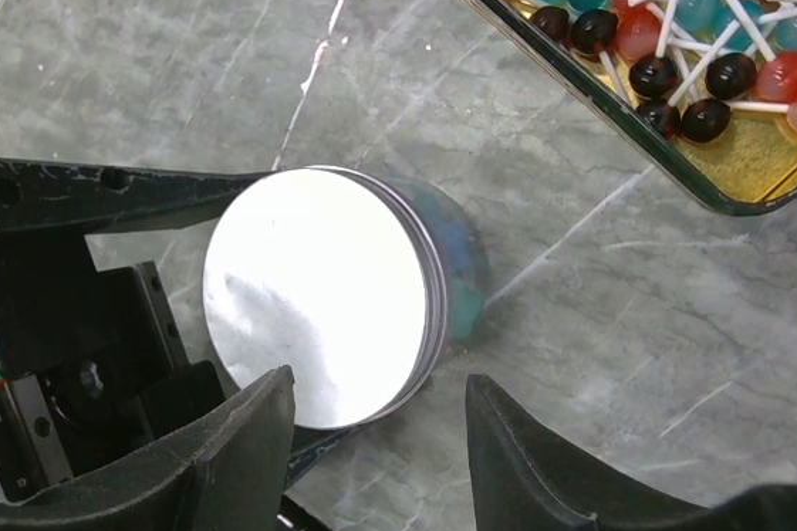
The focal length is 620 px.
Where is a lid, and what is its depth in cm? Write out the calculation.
Location: (311, 286)
Opposite edges: (315, 169), (315, 428)
Span in the image = 428 − 169 = 259 px
True span ≈ 8.1 cm
Distance from the camera = focal length × true span / span in the image = 620 × 8.1 / 259 = 19.4 cm
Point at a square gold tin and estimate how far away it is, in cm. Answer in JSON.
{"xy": [746, 172], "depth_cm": 19.8}
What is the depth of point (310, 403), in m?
0.199
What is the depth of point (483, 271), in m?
0.240
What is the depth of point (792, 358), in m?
0.204
